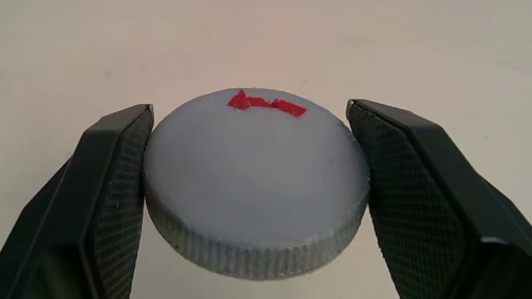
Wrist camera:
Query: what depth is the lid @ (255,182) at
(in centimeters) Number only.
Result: 7.7
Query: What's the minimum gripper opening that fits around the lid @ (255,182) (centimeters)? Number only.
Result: 4.5
